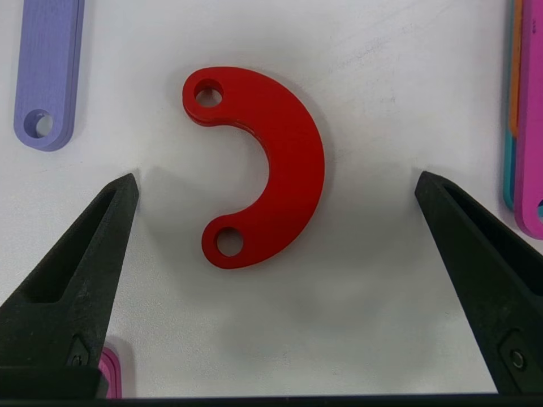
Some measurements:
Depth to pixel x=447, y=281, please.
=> 12.6 cm
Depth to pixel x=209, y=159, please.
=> 12.7 cm
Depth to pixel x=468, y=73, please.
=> 13.1 cm
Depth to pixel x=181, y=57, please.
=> 12.9 cm
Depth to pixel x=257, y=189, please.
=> 12.7 cm
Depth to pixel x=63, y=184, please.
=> 12.5 cm
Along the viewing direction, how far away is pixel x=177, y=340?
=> 12.2 cm
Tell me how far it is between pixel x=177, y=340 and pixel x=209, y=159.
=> 6.3 cm
